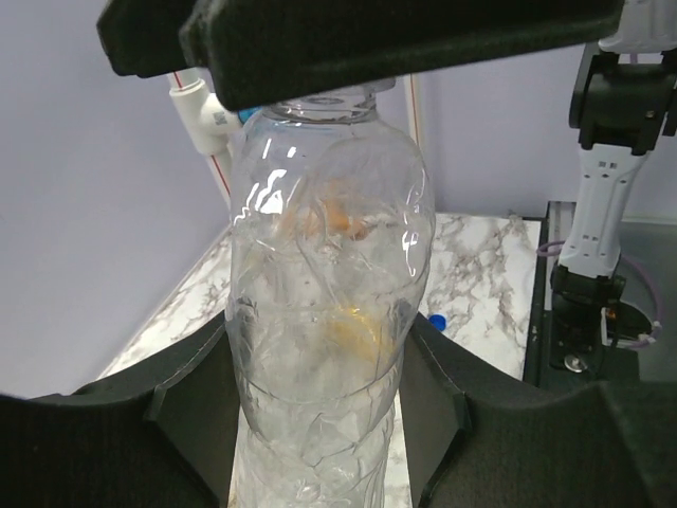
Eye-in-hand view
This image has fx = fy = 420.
depth at the surface at [129, 16]	3.8 inches
the surface at [626, 129] camera range	15.7 inches
the surface at [7, 255] observed depth	24.4 inches
